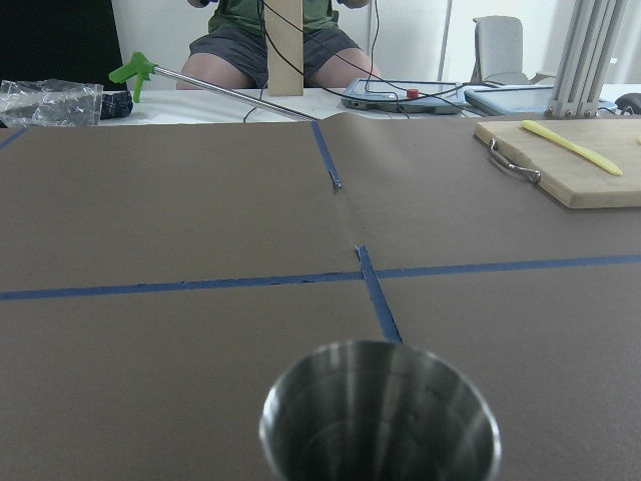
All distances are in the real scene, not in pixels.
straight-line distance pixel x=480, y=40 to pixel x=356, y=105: 1.135 metres.
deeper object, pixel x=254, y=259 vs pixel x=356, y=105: Pixel x=356, y=105.
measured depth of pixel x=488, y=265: 0.358 metres.
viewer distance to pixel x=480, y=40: 1.969 metres.
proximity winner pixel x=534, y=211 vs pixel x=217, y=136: Pixel x=534, y=211.
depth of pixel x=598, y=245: 0.386 metres.
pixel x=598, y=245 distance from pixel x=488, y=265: 0.107 metres.
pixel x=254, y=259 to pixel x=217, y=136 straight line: 0.314 metres.
